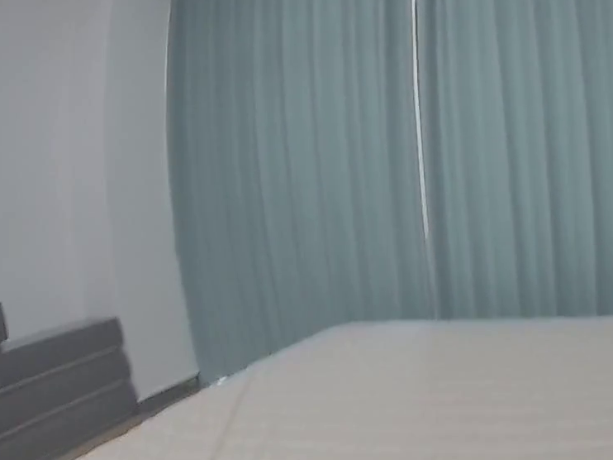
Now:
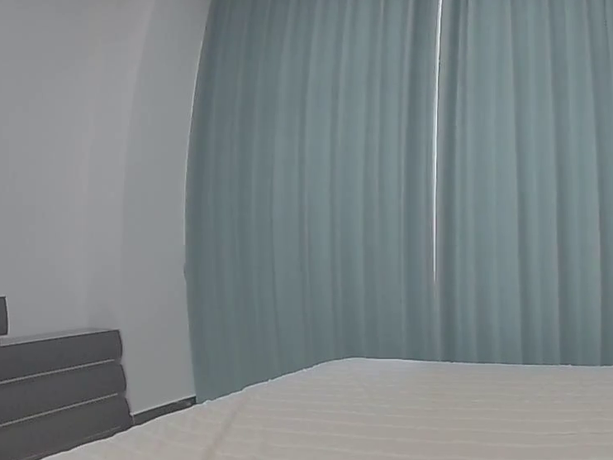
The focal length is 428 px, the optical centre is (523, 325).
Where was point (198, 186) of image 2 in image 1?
[180, 163]
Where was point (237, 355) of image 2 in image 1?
[237, 328]
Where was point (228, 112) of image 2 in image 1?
[202, 83]
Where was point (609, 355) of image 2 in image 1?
[605, 302]
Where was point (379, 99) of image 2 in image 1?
[356, 56]
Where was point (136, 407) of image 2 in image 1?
[143, 393]
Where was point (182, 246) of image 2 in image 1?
[170, 225]
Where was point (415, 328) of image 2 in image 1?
[410, 287]
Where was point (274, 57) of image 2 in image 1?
[244, 22]
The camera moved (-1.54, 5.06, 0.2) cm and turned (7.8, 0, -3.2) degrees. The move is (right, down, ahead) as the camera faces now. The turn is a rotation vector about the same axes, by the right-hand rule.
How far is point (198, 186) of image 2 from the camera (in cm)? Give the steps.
Match in image 1: (180, 163)
Lens distortion: too large to triangulate
Depth by eye ≈ 211.7 cm
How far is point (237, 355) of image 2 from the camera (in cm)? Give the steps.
Match in image 1: (237, 328)
Lens distortion: too large to triangulate
Depth by eye ≈ 219.5 cm
